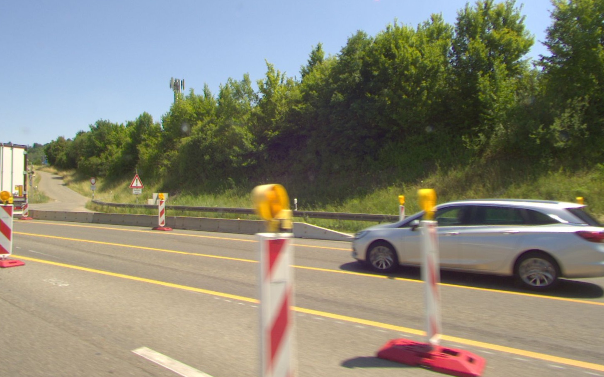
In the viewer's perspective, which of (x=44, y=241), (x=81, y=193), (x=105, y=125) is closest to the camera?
(x=44, y=241)

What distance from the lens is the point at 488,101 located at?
69.7 feet

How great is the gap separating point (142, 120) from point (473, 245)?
61.8 meters

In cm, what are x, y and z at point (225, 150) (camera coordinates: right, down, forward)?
(-643, -307, 3368)

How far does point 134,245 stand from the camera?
38.6 ft

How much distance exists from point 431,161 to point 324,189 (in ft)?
20.9

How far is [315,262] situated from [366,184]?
50.2 feet

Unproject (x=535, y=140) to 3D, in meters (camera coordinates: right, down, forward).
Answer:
(11.42, -2.29, 20.74)

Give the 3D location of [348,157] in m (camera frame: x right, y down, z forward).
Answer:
(2.96, -1.95, 26.54)

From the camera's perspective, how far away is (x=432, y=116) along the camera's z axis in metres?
26.1

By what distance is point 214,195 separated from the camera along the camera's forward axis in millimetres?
30157

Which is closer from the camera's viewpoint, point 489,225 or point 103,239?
point 489,225

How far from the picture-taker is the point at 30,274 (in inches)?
291

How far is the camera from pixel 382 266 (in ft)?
27.4

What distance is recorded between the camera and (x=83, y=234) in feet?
48.2

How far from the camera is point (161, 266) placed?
8476 mm

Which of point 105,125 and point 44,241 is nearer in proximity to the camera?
point 44,241

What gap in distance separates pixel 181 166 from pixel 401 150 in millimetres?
20949

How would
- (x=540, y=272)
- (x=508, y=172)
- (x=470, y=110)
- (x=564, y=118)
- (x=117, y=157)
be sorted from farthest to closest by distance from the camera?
(x=117, y=157) → (x=470, y=110) → (x=508, y=172) → (x=564, y=118) → (x=540, y=272)

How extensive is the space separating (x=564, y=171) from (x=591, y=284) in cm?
1373

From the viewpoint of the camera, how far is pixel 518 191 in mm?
18716

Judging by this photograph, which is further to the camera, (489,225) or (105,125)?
(105,125)

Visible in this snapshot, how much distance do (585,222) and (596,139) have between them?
1619cm
